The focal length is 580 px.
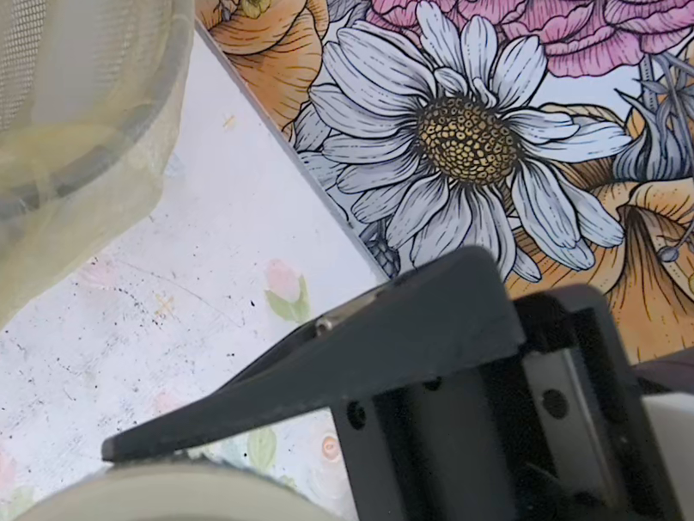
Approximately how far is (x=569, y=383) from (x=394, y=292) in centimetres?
4.1

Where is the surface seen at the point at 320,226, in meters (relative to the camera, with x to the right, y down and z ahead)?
(-0.035, -0.034, 0.663)

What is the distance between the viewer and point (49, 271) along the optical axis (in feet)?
0.539

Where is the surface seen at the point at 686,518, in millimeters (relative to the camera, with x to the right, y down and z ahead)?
(60, 46, 125)

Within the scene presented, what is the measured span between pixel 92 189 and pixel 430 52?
0.530 metres

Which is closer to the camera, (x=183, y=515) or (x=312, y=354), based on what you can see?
(x=183, y=515)

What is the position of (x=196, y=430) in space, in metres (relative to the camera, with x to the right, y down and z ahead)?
(-0.026, 0.027, 0.094)

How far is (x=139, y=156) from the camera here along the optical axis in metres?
0.188

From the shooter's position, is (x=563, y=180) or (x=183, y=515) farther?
(x=563, y=180)

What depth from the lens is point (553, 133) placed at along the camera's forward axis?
2.084 ft

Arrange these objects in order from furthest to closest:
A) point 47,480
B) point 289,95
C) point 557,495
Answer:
point 289,95, point 47,480, point 557,495

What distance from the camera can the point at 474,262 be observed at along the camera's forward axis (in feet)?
0.402

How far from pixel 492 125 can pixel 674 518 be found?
56.2 centimetres

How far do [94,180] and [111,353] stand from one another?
0.981 ft

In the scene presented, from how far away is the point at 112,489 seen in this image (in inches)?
2.64

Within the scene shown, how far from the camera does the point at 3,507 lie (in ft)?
1.095

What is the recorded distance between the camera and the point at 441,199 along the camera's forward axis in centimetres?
71.2

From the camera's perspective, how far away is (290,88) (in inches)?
28.76

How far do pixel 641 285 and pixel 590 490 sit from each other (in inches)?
22.96

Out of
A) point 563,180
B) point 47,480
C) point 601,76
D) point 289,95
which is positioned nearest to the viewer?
point 47,480

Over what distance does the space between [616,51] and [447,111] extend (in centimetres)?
14.5

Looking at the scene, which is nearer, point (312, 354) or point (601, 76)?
point (312, 354)

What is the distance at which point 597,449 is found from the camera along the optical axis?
0.418 feet
